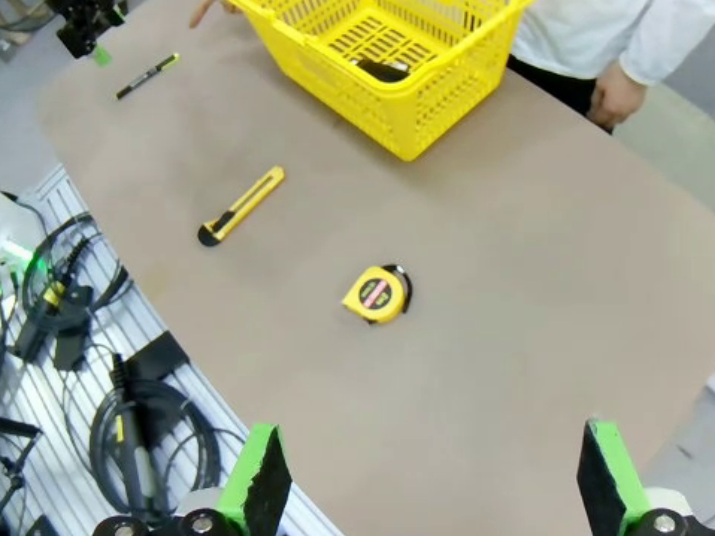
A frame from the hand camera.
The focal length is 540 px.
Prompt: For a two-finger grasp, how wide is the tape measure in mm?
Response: About 73 millimeters, judging by the image.

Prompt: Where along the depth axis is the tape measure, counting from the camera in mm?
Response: The depth is 611 millimeters.

